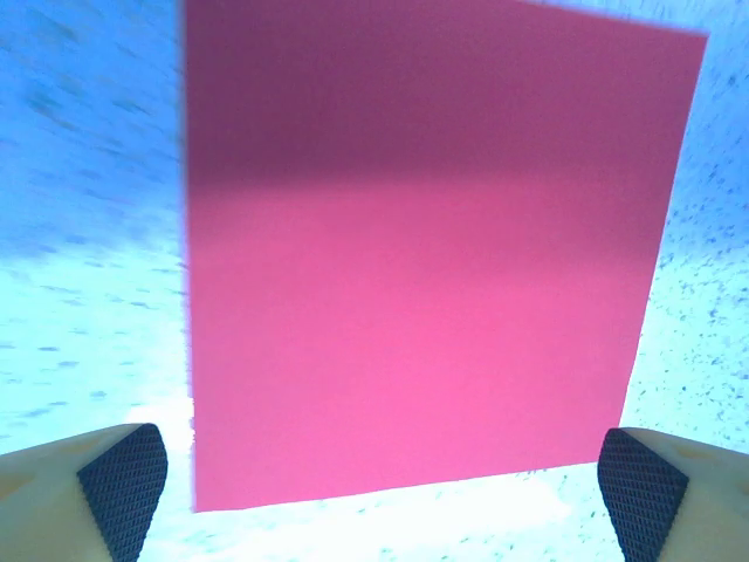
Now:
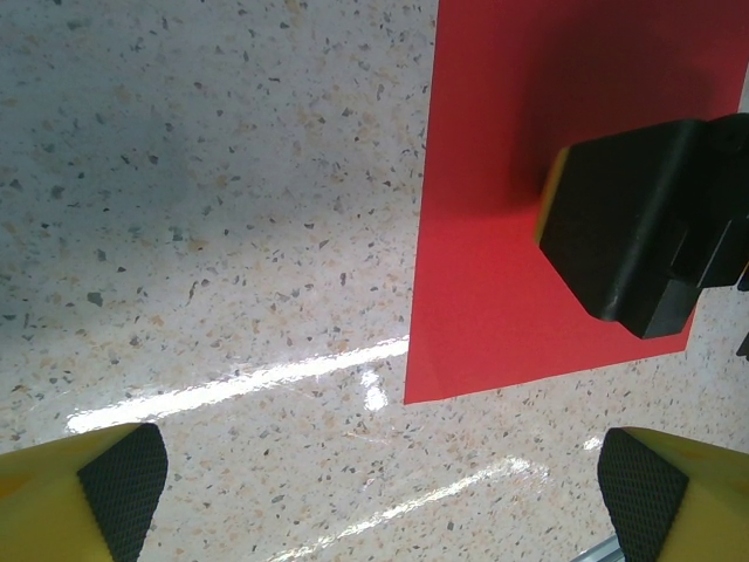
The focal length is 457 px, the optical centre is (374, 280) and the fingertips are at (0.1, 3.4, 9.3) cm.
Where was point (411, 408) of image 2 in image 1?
[208, 517]
